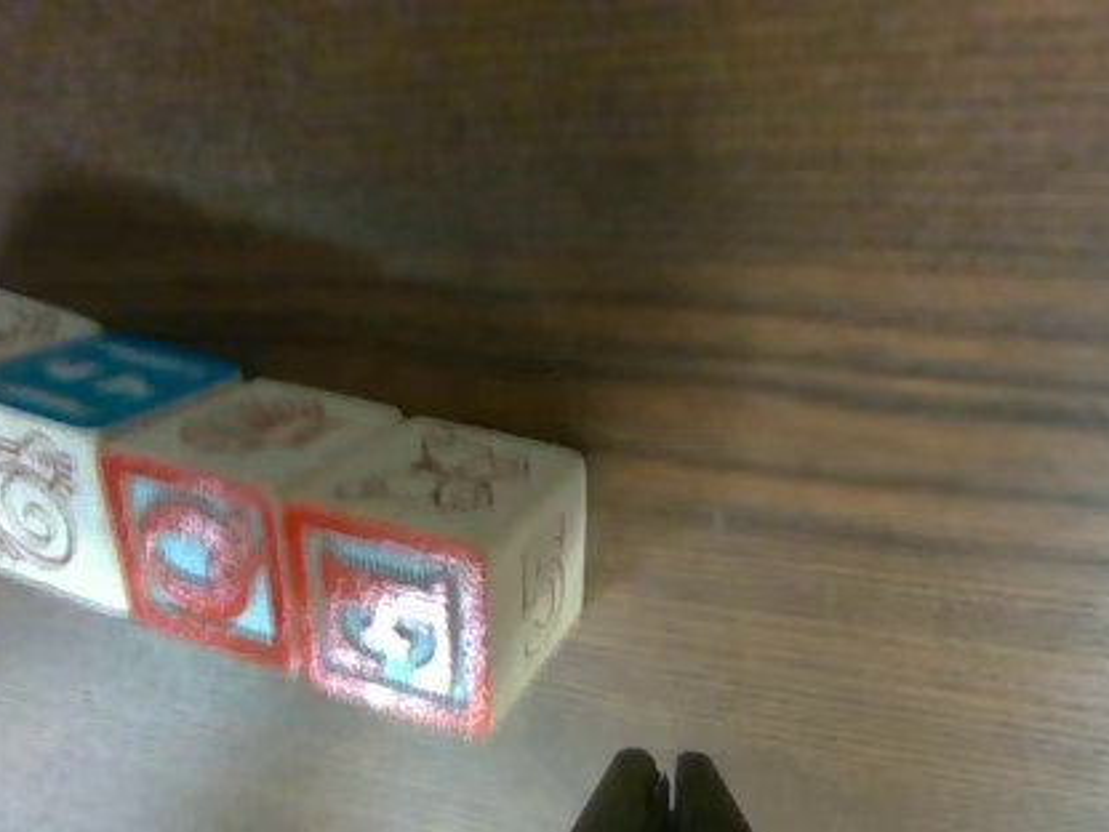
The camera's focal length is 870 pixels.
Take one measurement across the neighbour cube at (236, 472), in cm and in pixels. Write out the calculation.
Real size ≈ 4.1 cm
Edges: (168, 633), (276, 381)
Size in pixels = √((276 - 168)² + (633 - 381)²) = 274 px
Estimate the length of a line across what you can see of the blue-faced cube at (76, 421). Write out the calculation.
Real size ≈ 4.1 cm
Edges: (19, 576), (108, 336)
Size in pixels = √((108 - 19)² + (576 - 336)²) = 256 px
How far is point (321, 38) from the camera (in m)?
0.116
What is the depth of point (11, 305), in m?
0.150
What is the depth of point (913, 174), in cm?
9.9
